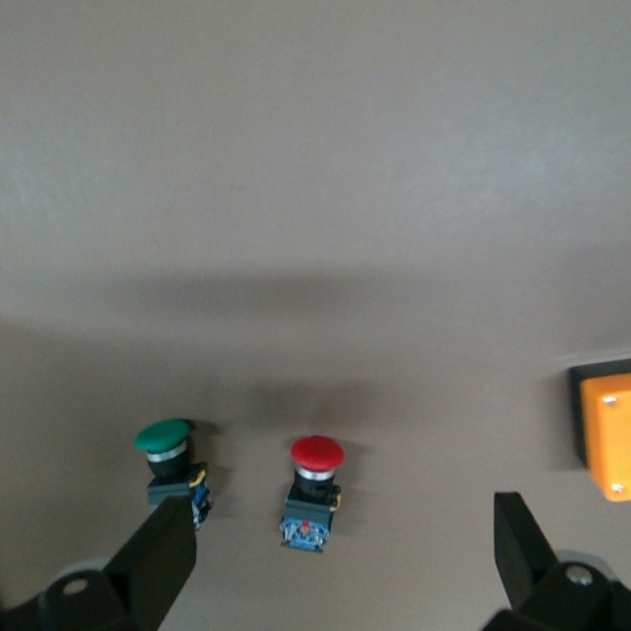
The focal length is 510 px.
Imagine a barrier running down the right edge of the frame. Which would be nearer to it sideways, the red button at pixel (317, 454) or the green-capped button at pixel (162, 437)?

the red button

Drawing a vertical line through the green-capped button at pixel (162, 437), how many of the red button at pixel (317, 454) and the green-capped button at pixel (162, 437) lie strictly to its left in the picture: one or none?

none

